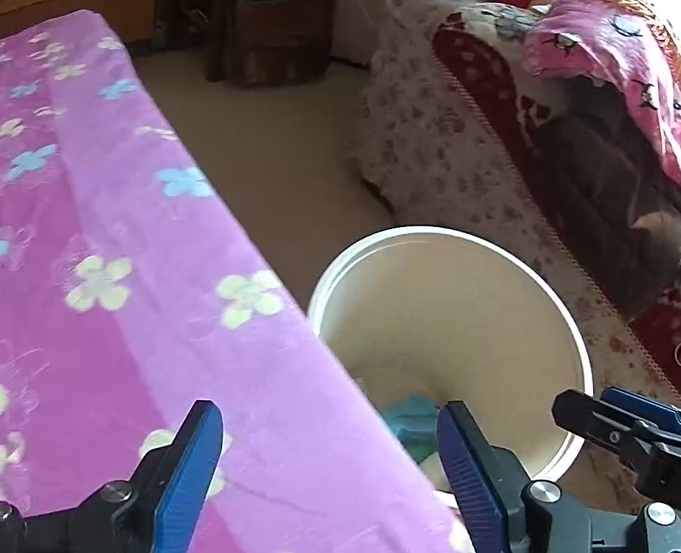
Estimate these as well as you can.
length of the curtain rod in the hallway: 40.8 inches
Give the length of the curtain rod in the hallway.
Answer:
The curtain rod in the hallway is 40.8 inches long.
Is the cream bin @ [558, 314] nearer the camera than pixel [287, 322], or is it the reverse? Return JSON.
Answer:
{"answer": "pixel [287, 322]"}
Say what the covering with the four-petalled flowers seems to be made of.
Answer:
Fabric, by the look of it
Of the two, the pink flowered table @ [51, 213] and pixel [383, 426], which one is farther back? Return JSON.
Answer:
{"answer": "pink flowered table @ [51, 213]"}
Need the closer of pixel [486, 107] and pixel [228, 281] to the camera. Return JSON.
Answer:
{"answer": "pixel [228, 281]"}
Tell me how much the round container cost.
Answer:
Can't tell from the photo
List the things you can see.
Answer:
There's a purple and pink flowered cloth, a cream bin with something teal inside, a patterned covering with a dark red and brown blanket and pink fabric on it, some wooden furniture at the back, and black and blue gripper fingers.
